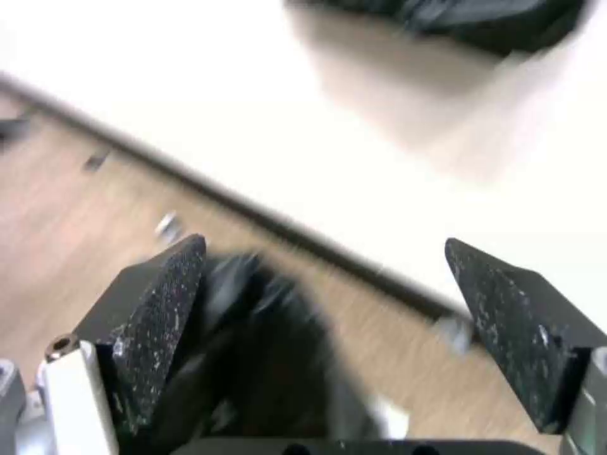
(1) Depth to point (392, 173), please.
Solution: 458mm
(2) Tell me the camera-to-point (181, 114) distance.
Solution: 632mm
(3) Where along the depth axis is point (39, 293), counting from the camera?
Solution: 674mm
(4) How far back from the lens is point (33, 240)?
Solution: 762mm
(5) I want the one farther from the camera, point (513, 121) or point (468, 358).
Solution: Point (468, 358)
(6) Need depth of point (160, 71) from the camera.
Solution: 594mm
